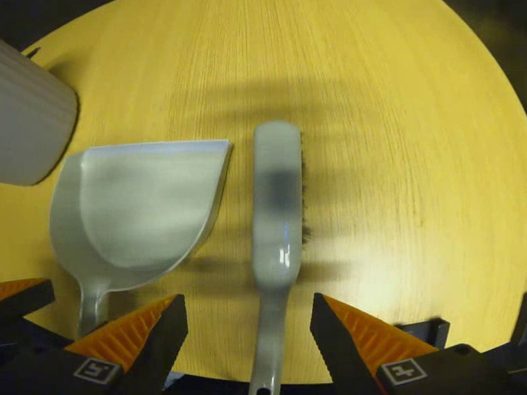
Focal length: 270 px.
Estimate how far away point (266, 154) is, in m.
0.200
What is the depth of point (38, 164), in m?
0.254
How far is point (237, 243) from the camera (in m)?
0.231
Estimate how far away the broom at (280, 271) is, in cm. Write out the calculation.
Physical size ≈ 3.3 cm
Edge pixels: (253, 270), (299, 272)
Size in the image = √((299 - 253)² + (272 - 270)²) = 46 px
Distance from the camera = focal length × physical size / size in the image = 270 × 3.3 / 46 = 19.4 cm
